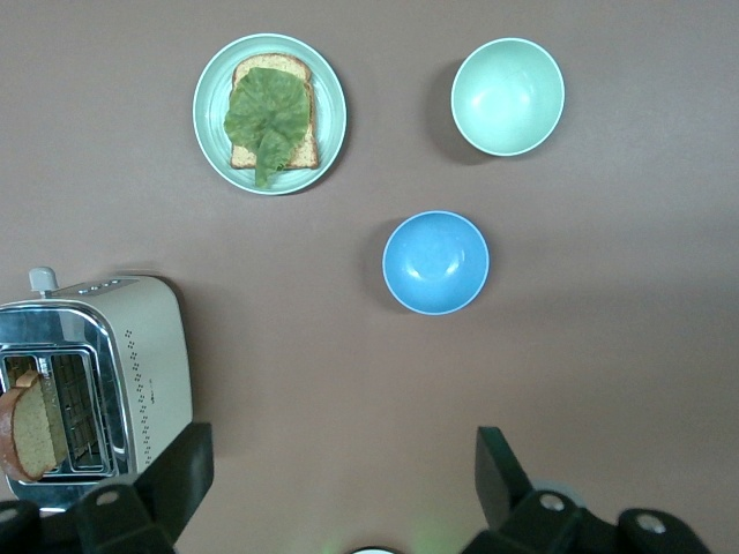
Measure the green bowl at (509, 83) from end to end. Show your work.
Physical span: about 13.5 cm
Opposite edges: (508, 38), (508, 155)
Span in pixels = 155 - 38 = 117 px
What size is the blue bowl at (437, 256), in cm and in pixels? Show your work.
Physical span: about 13.7 cm
Opposite edges: (382, 263), (489, 263)
Span in pixels = 489 - 382 = 107 px
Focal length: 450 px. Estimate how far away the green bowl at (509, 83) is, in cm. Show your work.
Distance from the camera = focal length * physical span / span in pixels = 450 * 13.5 / 117 = 51.9 cm
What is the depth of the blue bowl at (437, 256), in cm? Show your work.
Distance from the camera = focal length * physical span / span in pixels = 450 * 13.7 / 107 = 57.6 cm
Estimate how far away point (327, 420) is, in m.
0.676
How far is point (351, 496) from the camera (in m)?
0.698
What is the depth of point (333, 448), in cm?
68.4
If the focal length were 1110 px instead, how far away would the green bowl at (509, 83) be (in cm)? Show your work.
Distance from the camera = focal length * physical span / span in pixels = 1110 * 13.5 / 117 = 128.1 cm
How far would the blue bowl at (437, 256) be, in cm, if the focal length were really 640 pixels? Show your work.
Distance from the camera = focal length * physical span / span in pixels = 640 * 13.7 / 107 = 81.9 cm
